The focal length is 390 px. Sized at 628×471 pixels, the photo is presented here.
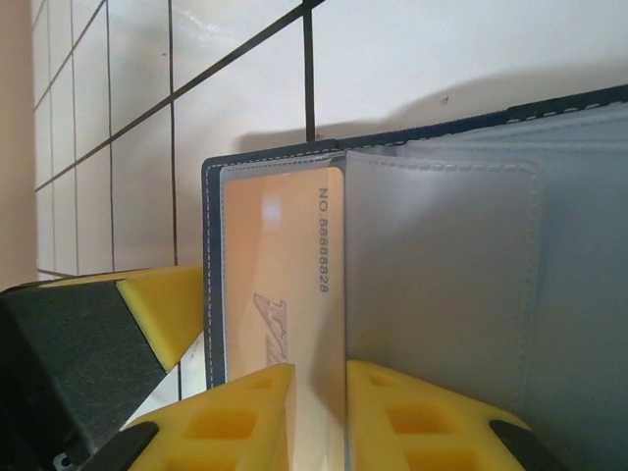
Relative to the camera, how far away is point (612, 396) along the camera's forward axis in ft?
0.22

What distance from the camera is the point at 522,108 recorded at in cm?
7.5

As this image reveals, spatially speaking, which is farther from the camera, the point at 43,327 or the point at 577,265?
the point at 43,327

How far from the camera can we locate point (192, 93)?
6.95 inches

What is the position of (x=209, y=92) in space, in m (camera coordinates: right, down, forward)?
(-0.045, -0.063, 0.165)

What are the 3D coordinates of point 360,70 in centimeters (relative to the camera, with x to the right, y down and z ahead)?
(1.3, -4.6, 10.6)

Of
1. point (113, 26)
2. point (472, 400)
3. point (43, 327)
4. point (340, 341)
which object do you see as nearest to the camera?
point (472, 400)

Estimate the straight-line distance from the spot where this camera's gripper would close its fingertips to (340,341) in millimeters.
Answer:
11

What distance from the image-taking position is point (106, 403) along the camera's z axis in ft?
0.40

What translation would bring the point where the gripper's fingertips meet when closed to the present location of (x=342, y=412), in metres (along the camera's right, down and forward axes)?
(0.005, 0.008, 0.002)

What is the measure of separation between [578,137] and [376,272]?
4.9 centimetres

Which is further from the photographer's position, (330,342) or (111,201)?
(111,201)

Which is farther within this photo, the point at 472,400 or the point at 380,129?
the point at 380,129

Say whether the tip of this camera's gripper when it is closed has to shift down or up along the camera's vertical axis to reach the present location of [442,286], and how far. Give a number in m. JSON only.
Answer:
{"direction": "up", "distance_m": 0.024}

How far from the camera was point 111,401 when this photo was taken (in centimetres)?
12.4

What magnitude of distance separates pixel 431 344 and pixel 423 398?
1.7 centimetres

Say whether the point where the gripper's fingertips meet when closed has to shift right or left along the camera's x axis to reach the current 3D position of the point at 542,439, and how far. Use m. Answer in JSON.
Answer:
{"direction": "right", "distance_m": 0.041}

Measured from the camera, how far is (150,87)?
21.1 centimetres

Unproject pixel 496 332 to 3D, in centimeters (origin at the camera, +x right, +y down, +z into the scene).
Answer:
(3.7, 1.9, 7.8)

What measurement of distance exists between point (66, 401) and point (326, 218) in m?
0.10

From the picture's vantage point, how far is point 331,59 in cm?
11.3

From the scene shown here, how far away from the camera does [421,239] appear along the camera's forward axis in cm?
8.7

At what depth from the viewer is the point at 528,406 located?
7.4cm

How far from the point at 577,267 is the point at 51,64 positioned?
1.645 ft

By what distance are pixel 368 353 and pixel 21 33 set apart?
0.67m

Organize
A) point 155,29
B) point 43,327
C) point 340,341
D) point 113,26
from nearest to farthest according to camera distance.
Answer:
point 340,341 < point 43,327 < point 155,29 < point 113,26
